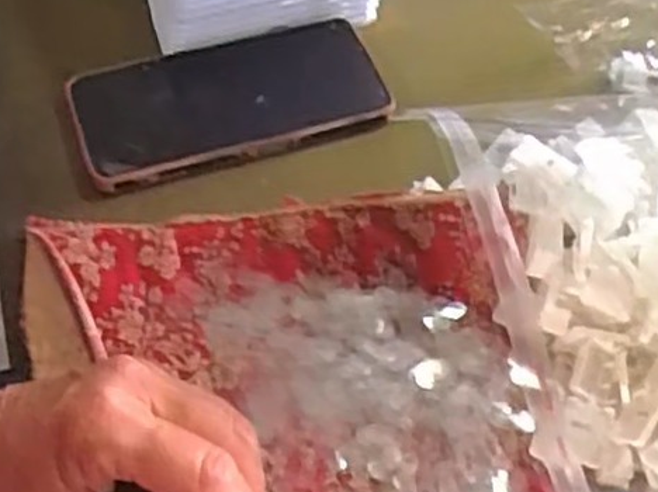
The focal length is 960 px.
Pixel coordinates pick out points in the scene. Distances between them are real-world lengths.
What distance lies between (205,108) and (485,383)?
20.6cm

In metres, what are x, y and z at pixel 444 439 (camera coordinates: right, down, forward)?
(0.049, 0.082, 0.410)

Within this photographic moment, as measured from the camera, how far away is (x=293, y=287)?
44.4 cm

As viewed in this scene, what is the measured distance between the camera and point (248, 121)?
0.502 metres

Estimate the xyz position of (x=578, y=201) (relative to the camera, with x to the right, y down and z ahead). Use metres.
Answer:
(0.109, -0.020, 0.426)

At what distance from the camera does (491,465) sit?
40.5 cm

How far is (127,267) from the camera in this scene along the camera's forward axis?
444 mm

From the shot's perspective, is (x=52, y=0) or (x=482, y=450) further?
(x=52, y=0)

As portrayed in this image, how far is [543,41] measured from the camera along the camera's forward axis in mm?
539

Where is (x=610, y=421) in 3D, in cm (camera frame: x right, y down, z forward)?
(11.7, 7.3, 40.7)

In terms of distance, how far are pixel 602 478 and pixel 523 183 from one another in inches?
5.08

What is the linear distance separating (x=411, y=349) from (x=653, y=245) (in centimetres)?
11.2

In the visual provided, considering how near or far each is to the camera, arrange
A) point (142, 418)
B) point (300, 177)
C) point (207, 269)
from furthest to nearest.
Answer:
point (300, 177), point (207, 269), point (142, 418)

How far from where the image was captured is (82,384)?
0.344m

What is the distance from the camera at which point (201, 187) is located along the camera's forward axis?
1.566ft

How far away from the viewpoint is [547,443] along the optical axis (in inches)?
15.91

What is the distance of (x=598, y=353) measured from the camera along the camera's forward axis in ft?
1.377

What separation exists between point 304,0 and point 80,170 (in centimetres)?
16.1

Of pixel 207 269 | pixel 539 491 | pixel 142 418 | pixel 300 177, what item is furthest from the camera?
pixel 300 177

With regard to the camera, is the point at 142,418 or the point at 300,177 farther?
the point at 300,177

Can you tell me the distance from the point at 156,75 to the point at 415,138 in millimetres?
143

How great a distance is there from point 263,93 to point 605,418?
0.776ft

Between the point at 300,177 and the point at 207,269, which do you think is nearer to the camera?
the point at 207,269
